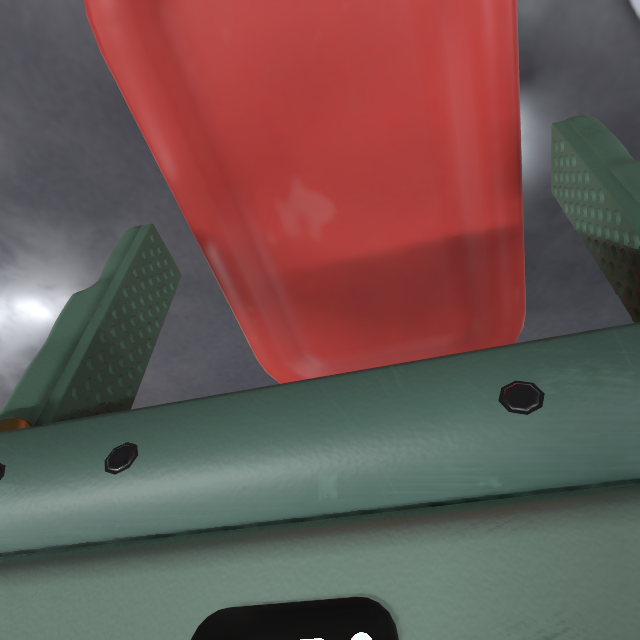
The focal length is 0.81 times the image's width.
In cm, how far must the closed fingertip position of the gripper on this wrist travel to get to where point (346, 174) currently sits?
0.9

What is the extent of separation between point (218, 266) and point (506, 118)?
0.306ft

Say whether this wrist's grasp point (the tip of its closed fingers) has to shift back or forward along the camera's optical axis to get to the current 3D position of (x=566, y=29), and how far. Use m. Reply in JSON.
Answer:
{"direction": "forward", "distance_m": 0.031}

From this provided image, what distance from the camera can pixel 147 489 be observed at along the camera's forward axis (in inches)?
2.50

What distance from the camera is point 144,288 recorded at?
141 mm

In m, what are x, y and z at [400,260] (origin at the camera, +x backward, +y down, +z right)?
(-0.169, -0.019, 0.026)

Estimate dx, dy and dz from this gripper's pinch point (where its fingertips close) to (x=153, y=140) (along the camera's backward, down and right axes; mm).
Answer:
(9, -16, -52)

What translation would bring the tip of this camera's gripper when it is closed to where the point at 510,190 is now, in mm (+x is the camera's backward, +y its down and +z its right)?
(2, -4, 46)

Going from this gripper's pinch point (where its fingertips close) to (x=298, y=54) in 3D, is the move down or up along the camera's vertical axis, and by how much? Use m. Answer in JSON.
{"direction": "up", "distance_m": 0.033}

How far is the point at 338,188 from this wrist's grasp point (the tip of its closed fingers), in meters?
0.007

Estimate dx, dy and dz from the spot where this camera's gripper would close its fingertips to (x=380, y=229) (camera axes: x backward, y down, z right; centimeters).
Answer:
(-1.2, 0.4, 1.1)

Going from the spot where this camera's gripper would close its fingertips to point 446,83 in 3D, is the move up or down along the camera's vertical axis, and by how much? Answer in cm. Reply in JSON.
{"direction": "up", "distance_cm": 2.8}

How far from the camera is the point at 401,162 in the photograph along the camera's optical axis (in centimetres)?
14.7

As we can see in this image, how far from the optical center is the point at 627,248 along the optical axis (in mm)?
99

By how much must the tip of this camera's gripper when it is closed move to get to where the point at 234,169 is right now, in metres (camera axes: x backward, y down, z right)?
(0.000, -0.011, -0.032)

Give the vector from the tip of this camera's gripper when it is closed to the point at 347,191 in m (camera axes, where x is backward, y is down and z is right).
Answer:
(-0.004, -0.005, 0.001)

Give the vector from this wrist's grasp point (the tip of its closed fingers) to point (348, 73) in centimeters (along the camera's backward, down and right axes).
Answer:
(1.8, -3.0, 0.0)

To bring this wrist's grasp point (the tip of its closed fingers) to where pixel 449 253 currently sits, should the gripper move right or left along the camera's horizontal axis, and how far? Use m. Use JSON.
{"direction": "right", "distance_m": 0.034}

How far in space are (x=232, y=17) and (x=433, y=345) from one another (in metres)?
0.123

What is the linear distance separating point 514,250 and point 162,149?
107 millimetres
